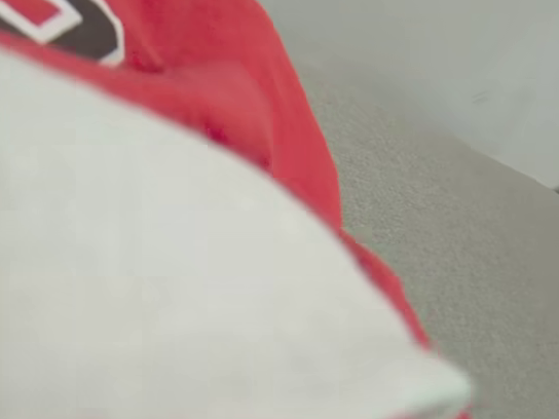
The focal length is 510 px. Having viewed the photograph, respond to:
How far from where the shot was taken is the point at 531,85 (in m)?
0.72

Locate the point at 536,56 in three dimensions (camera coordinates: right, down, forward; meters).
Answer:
(0.277, -0.165, 0.672)

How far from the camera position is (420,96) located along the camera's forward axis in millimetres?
701

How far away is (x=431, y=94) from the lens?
27.61 inches

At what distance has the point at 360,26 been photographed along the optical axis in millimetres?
580

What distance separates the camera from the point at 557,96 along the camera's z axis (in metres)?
0.74

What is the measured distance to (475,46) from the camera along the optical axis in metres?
0.64

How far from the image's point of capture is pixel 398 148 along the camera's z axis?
271mm

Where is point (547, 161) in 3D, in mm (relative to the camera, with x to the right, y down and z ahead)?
(387, -65, 882)

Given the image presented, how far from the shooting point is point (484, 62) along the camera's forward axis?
663 mm

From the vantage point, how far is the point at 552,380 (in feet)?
0.82
